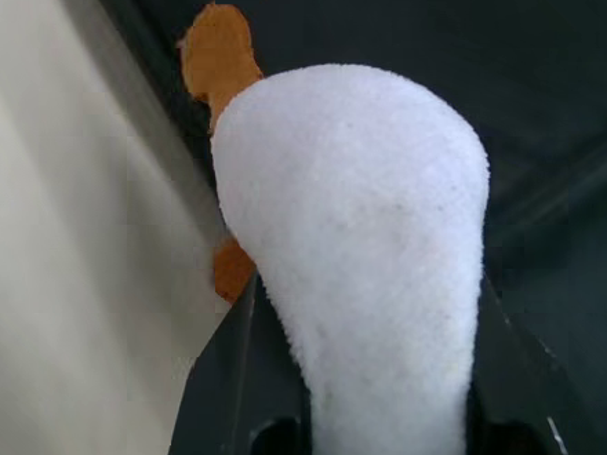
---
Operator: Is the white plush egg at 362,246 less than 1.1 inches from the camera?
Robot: No.
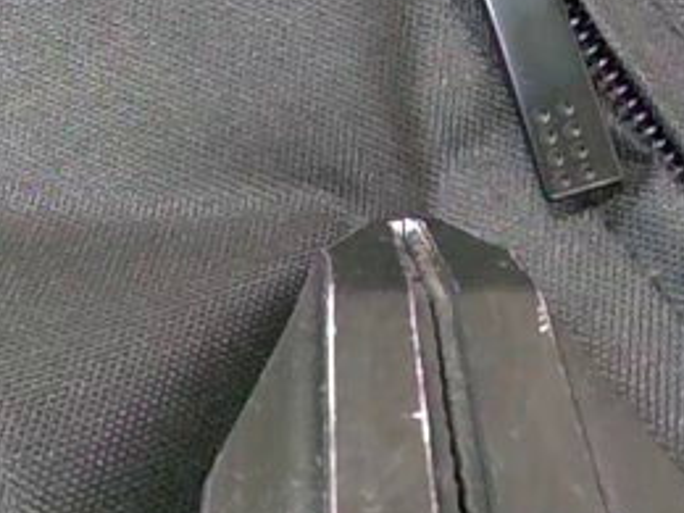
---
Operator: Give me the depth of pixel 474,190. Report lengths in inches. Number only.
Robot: 4.0
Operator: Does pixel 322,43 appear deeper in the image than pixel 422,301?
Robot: Yes.
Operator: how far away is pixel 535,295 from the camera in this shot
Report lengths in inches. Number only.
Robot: 3.0
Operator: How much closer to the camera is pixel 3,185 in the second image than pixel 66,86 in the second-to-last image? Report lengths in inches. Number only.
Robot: 2.8
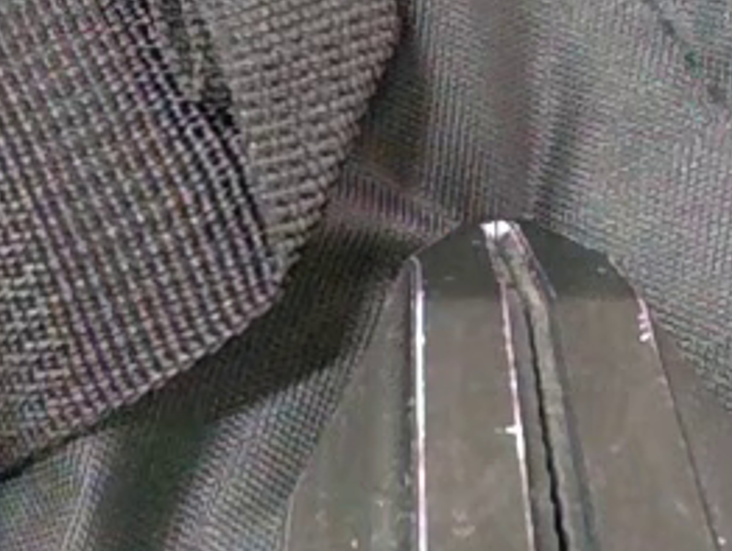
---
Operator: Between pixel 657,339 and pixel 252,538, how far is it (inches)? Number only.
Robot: 1.7
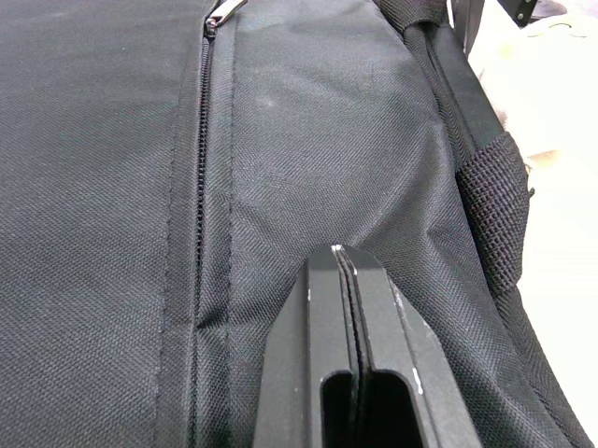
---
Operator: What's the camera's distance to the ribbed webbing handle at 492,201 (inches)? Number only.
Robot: 4.1
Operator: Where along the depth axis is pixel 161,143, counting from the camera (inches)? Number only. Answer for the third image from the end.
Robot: 4.0
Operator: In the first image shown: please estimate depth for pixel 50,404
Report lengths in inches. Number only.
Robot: 5.0
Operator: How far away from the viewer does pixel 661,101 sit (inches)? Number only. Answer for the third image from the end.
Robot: 3.8
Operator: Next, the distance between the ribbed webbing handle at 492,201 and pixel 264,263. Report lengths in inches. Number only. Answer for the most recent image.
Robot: 2.6
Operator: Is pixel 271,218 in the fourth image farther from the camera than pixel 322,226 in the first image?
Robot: Yes.
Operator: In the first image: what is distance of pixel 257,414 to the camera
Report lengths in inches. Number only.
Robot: 2.2
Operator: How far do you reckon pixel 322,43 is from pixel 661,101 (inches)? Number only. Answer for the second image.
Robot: 1.3
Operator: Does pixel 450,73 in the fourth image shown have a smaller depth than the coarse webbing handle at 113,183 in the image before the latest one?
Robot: No.
